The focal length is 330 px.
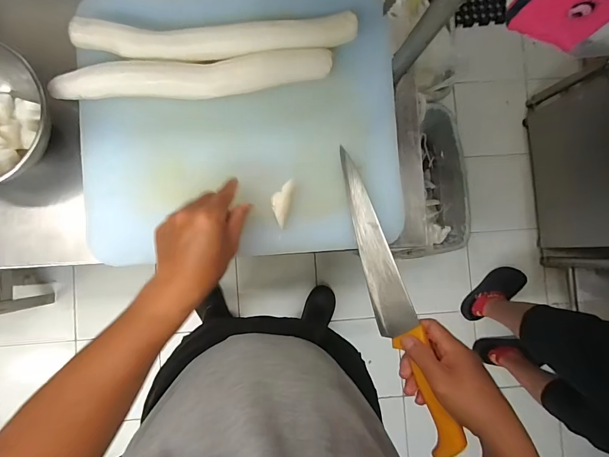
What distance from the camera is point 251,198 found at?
1.437 ft

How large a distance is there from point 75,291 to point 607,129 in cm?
188.5

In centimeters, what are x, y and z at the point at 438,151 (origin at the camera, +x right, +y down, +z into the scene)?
(35.4, -20.5, 92.2)

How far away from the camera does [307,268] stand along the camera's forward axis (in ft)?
4.335

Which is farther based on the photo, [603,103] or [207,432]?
[603,103]

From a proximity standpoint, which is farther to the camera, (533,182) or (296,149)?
(533,182)

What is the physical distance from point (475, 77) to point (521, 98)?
0.202 metres

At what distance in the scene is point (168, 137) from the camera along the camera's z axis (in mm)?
398

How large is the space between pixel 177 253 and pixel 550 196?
1.493 meters

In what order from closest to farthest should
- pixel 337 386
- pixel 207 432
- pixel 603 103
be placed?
pixel 207 432
pixel 337 386
pixel 603 103

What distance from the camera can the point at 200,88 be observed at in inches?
15.09

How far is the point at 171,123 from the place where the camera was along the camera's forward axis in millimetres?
394

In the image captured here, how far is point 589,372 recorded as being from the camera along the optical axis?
85.8cm

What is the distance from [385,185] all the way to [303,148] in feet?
0.375

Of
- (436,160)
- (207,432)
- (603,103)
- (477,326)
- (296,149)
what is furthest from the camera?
(477,326)

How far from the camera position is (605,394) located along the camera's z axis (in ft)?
2.686

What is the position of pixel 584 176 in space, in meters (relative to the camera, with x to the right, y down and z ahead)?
(0.930, -0.171, 1.186)

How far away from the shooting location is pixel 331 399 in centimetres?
30.7

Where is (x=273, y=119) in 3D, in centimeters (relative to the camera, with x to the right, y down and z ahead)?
(-4.1, -13.7, 42.1)

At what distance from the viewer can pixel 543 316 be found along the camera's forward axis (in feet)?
3.386

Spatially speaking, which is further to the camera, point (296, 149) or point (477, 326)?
point (477, 326)

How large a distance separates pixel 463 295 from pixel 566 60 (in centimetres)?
98.3

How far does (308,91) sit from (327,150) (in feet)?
0.246
